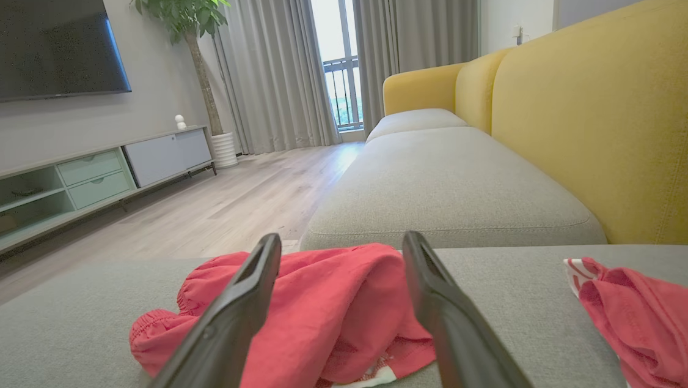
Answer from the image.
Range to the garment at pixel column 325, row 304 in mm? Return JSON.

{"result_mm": 200}

